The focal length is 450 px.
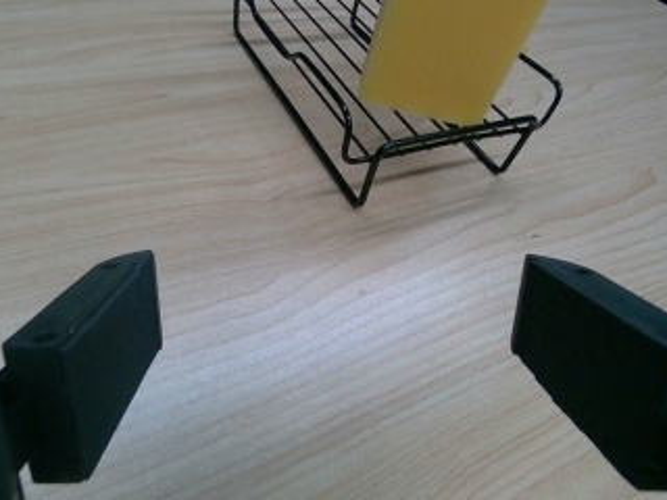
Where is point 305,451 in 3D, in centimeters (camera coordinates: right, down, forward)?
(-1.1, 7.5, 16.7)

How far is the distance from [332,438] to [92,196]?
16.0cm

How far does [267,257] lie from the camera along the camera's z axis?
217 millimetres

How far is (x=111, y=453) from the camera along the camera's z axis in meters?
0.151

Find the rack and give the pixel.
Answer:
(351, 134)

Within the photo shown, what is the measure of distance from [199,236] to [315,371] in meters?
0.086

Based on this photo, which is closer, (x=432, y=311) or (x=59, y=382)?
(x=59, y=382)

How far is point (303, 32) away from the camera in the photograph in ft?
1.191

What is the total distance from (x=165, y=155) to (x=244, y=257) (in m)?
0.082

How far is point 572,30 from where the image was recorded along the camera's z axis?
0.478m

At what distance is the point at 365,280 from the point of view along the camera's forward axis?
22.2 centimetres

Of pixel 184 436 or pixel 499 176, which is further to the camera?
pixel 499 176

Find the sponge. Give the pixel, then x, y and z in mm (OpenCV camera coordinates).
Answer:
(449, 53), at (56, -97, 227)

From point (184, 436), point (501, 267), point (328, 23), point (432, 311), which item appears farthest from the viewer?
point (328, 23)

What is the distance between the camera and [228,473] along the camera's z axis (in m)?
0.156

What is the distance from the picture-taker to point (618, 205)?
305 mm

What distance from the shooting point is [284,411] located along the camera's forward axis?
17.4cm

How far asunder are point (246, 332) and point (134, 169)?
11.2 centimetres

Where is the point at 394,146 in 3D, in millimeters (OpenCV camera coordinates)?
(28, -49, 217)
